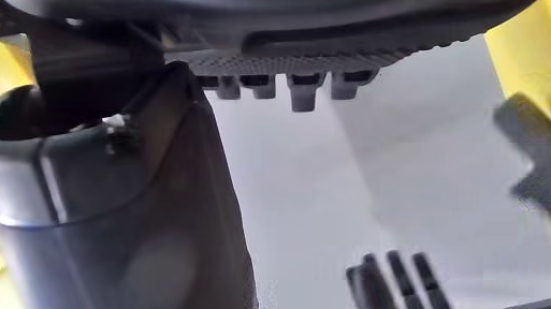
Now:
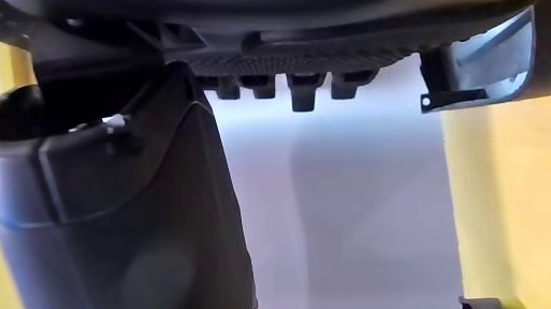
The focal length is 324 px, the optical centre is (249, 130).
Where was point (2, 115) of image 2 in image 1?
on the gripper
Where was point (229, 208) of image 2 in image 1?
on the gripper
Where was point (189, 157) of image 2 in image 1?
on the gripper
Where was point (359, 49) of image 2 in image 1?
on the gripper
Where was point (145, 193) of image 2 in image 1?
on the gripper
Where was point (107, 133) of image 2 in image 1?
on the gripper
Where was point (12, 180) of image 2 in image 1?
on the gripper
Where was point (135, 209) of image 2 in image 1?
on the gripper
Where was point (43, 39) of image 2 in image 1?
on the gripper
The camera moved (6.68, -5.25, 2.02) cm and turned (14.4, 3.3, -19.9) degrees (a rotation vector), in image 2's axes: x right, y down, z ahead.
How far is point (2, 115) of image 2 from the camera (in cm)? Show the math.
In image 1: it moves with the camera, so can't triangulate
Depth ≈ 5.8 cm
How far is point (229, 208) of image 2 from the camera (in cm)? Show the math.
In image 1: it moves with the camera, so can't triangulate
Depth ≈ 7.9 cm
